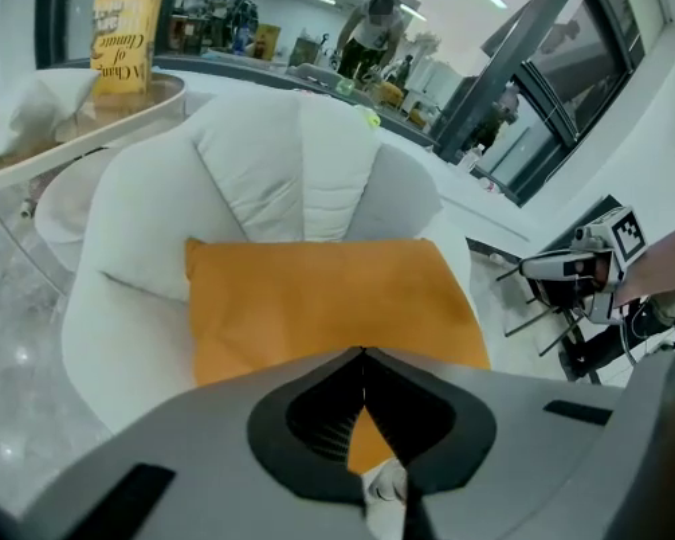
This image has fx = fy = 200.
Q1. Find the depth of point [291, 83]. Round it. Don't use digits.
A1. Sixty-six centimetres

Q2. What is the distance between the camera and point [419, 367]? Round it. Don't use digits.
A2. Eight centimetres

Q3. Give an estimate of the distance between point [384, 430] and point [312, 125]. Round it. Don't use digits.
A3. Fifty-two centimetres

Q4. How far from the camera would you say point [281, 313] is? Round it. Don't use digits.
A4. Twenty-four centimetres

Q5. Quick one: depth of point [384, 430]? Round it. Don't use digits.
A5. Nine centimetres

